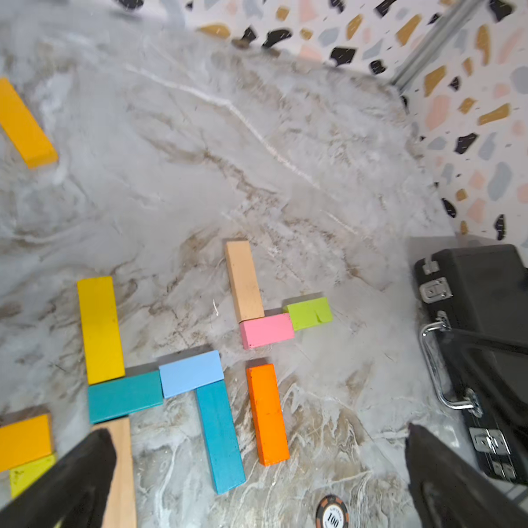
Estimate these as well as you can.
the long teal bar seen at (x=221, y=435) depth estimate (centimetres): 28.4
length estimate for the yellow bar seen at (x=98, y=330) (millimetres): 90
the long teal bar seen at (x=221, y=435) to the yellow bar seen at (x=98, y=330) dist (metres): 0.147
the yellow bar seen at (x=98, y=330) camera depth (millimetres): 271
